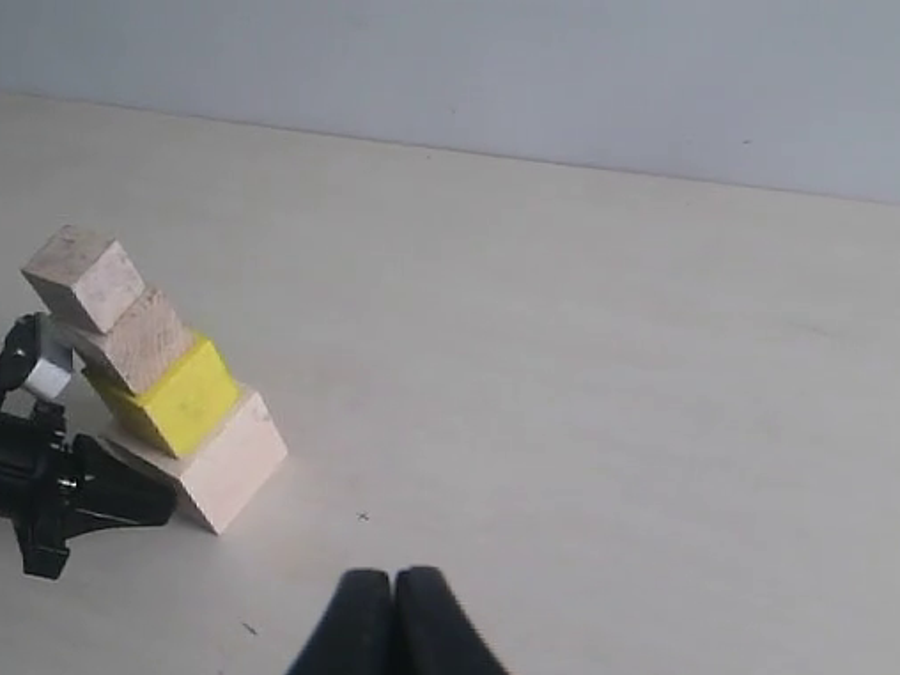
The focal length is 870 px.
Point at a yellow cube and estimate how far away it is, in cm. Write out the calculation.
Pixel: (181, 408)
Opposite edges: (119, 421), (222, 361)
Apparent size = √((222 − 119)² + (421 − 361)²) = 119 px
Actual size ≈ 7.6 cm
Depth = focal length × actual size / apparent size = 870 × 7.6 / 119 = 55.6 cm
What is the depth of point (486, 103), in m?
0.768
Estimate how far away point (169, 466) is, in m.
0.568
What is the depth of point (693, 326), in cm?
65.4
